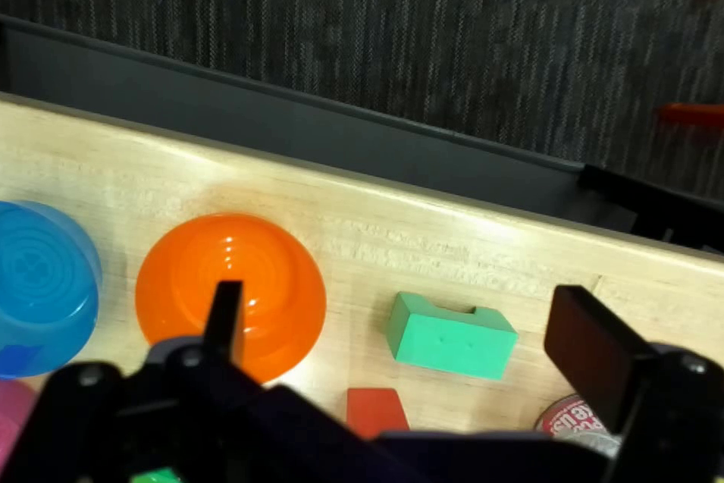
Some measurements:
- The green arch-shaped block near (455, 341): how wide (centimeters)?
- around 4.2 centimeters
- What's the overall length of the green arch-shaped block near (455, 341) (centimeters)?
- around 8.3 centimeters
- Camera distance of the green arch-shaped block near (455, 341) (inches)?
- around 14.4 inches
